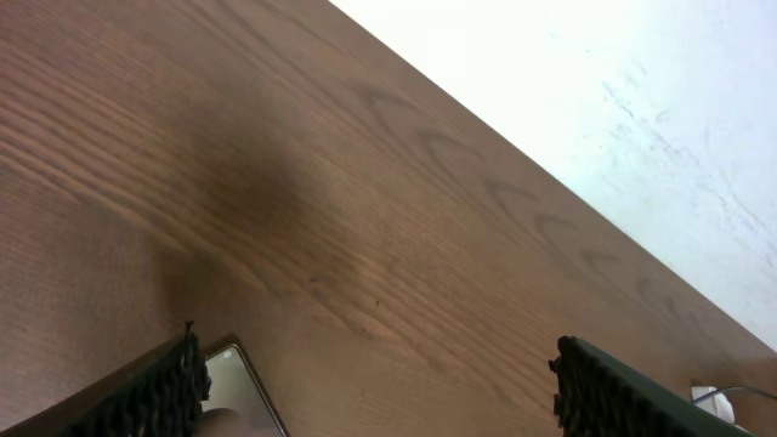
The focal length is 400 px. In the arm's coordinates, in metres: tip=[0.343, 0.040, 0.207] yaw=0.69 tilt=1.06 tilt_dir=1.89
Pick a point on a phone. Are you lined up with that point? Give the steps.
Phone: pixel (238, 408)
Spot straight below the gripper: (206, 401)
Offset right in the image ≈ 0.019 m
Offset up in the image ≈ -0.003 m
Image right, in the arm's axes = (cos(yaw), sin(yaw)) = (cos(0.69), sin(0.69)) = (0.771, 0.637)
Image up, in the arm's axes = (-sin(yaw), cos(yaw)) = (-0.637, 0.771)
Move = offset right × image right + offset up × image up = 0.019 × (0.771, 0.637) + (-0.003) × (-0.637, 0.771) = (0.017, 0.010) m
Goal = tip + move = (0.343, 0.040) + (0.017, 0.010) = (0.360, 0.050) m
Distance to move = √(0.017² + 0.010²) = 0.01972 m
Lined up (within 0.02 m)? 0.01972 < 0.02, so yes
